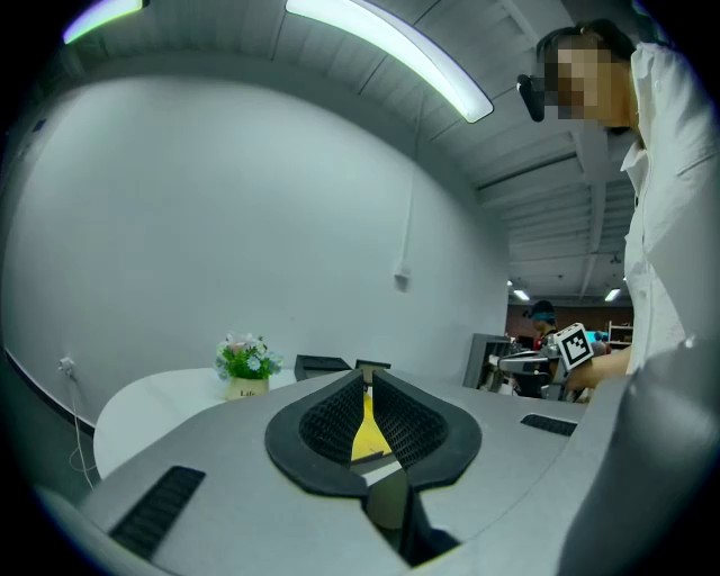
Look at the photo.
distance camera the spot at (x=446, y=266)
1.154 meters

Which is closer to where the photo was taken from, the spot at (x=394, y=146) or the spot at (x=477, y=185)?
the spot at (x=394, y=146)

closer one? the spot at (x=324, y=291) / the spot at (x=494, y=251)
the spot at (x=324, y=291)

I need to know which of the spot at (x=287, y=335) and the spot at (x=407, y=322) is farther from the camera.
the spot at (x=407, y=322)

